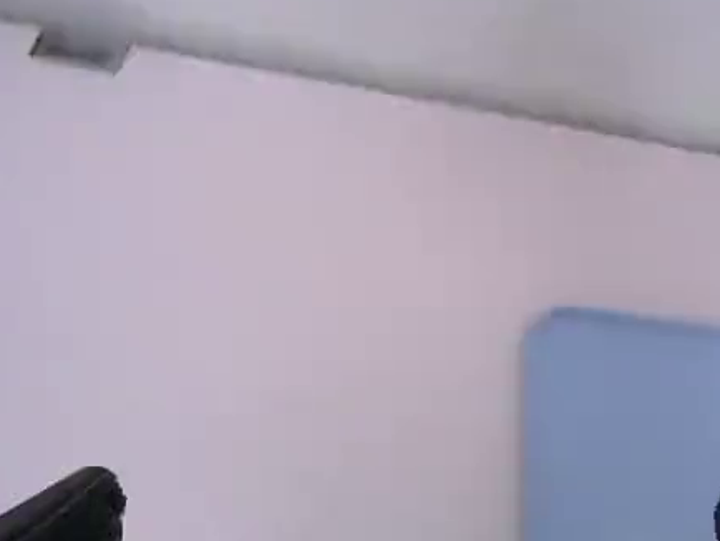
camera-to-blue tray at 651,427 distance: 40.9 centimeters
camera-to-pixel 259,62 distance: 53.7 centimeters
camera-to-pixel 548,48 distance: 48.8 centimeters
